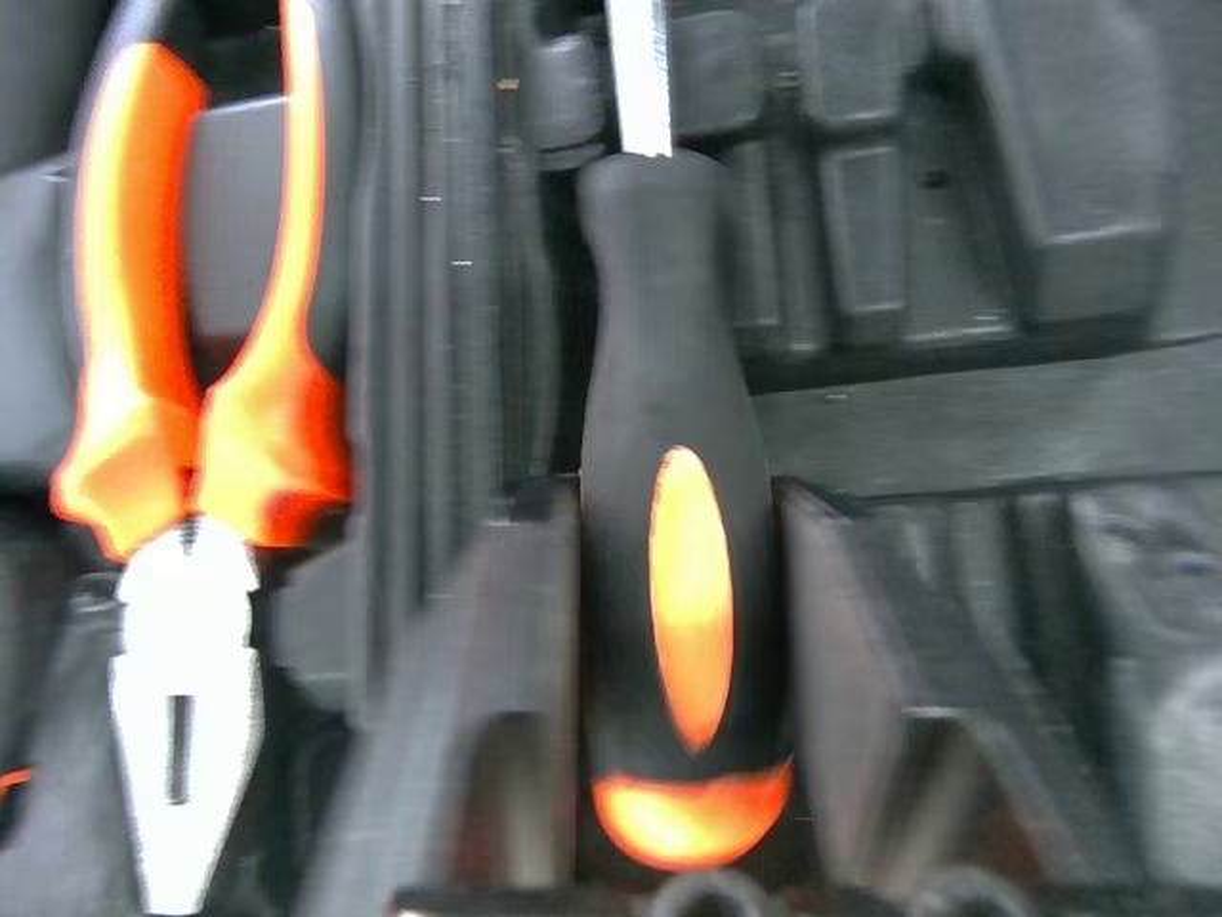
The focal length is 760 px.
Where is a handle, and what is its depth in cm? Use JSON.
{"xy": [688, 575], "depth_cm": 7.5}
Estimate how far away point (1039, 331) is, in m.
0.10
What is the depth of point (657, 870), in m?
0.07
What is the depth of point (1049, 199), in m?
0.09
